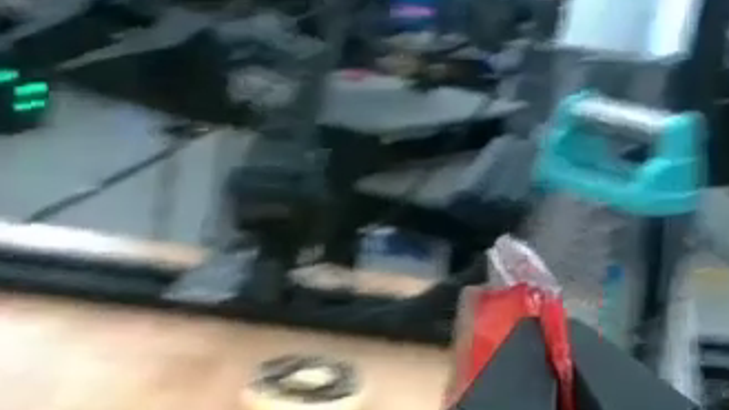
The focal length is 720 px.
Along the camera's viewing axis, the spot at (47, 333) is 62.9 cm out.
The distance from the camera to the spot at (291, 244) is 69.1 cm.
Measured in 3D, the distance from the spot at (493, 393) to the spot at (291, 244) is 61.9 cm.
